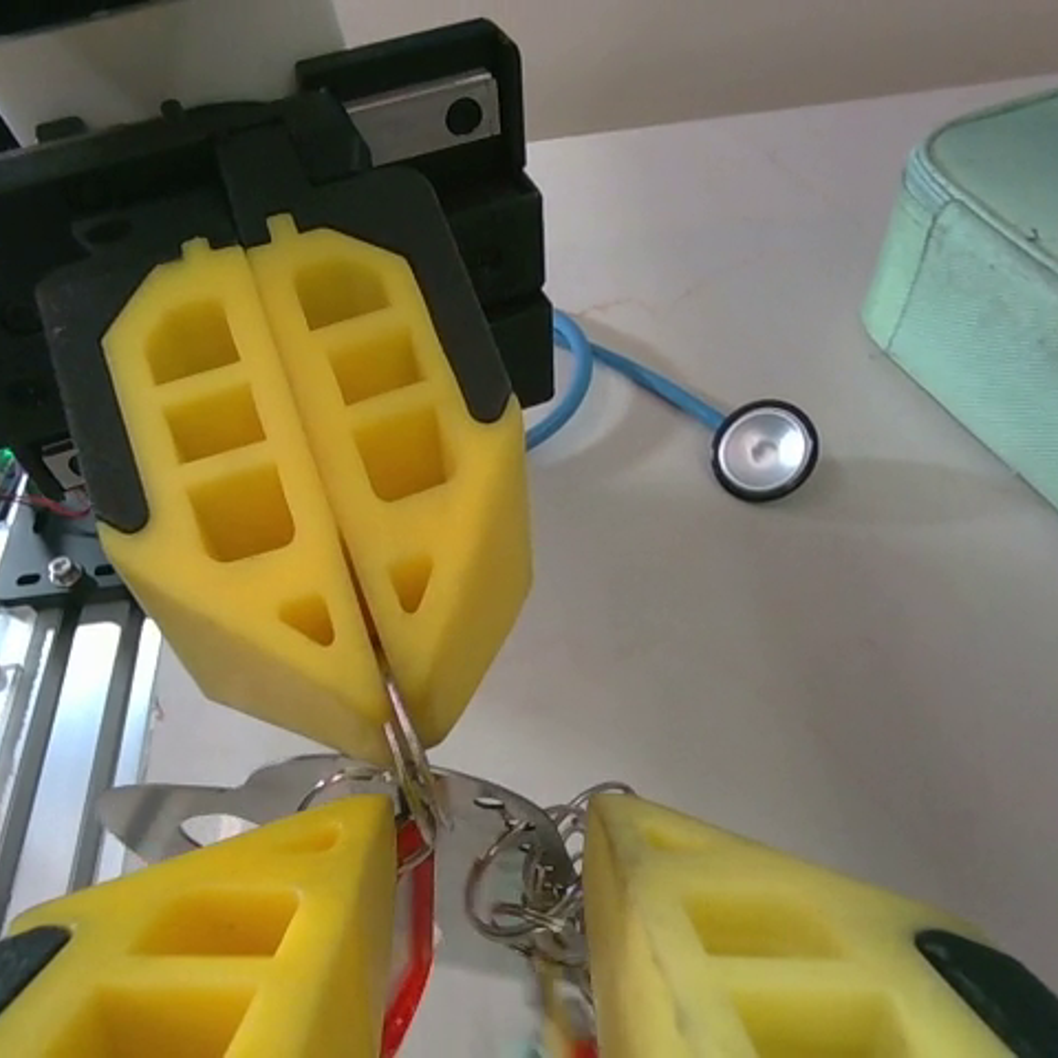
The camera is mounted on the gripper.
[request] How wide is the round metal disc @ (763, 441), so I know how far to open the claw?
[reply] 0.043 m
